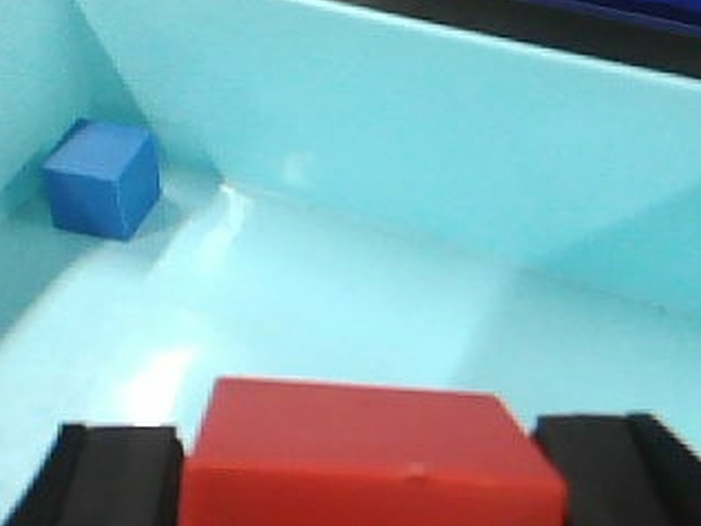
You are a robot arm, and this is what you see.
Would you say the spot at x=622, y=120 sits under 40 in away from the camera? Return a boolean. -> true
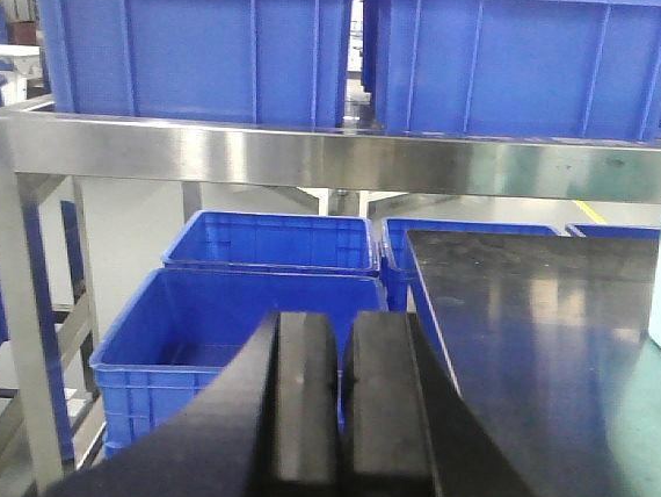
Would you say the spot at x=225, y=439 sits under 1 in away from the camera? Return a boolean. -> false
